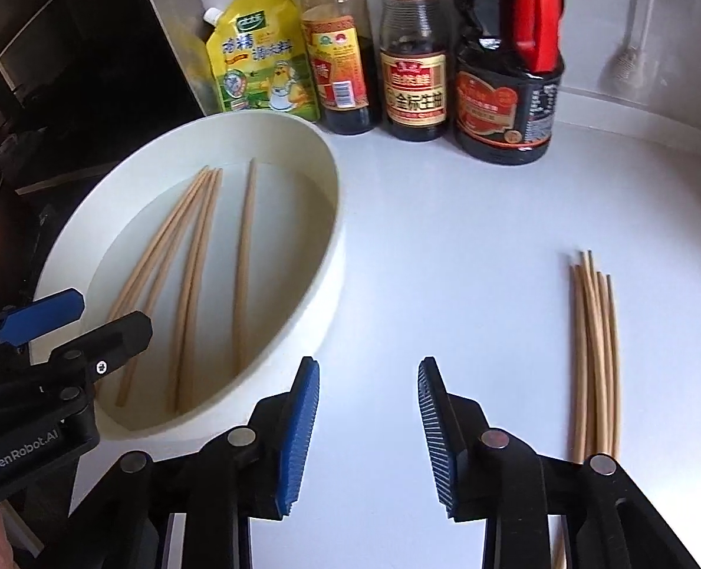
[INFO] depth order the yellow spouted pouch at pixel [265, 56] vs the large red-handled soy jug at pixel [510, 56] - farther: the yellow spouted pouch
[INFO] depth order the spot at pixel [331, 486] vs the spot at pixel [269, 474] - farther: the spot at pixel [331, 486]
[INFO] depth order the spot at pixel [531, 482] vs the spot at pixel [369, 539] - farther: the spot at pixel [369, 539]
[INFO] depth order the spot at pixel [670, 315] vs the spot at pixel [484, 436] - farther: the spot at pixel [670, 315]
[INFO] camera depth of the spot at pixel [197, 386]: 22 centimeters
